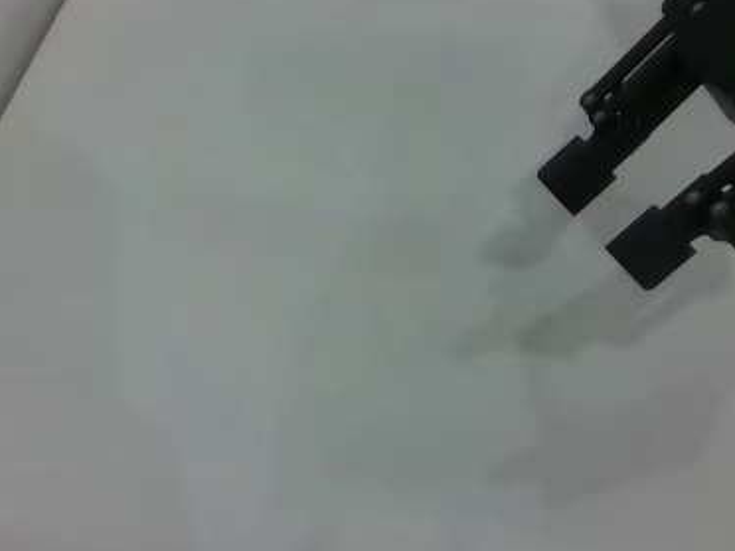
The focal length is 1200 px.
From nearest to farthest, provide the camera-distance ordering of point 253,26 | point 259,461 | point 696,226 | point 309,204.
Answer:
point 696,226 → point 259,461 → point 309,204 → point 253,26

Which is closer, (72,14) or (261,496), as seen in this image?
(261,496)

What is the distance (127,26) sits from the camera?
1.661 ft

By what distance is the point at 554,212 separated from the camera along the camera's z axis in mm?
433

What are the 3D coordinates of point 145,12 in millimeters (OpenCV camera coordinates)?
(-94, -111, 509)

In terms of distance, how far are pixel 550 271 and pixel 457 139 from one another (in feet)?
0.221

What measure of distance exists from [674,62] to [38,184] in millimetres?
242

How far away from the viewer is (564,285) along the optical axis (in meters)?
0.417

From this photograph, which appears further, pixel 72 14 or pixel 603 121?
pixel 72 14

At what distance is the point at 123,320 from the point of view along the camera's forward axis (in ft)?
1.410

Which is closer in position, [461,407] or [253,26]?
[461,407]

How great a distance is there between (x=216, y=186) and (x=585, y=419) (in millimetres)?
165

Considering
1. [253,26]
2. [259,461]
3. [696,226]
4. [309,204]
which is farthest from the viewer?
[253,26]

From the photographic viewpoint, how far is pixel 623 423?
38.7 centimetres

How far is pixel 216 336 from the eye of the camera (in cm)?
42.2

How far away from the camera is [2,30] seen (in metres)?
0.490

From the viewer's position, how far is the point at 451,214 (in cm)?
43.8

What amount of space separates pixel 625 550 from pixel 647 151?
0.150 metres

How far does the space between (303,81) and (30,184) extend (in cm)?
11.5

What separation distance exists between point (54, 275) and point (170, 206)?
0.051 metres

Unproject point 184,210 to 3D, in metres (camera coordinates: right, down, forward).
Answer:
(-0.069, -0.025, 0.452)

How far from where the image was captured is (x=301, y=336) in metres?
0.418

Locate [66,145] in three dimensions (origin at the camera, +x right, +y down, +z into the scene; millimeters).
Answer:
(-120, -52, 476)
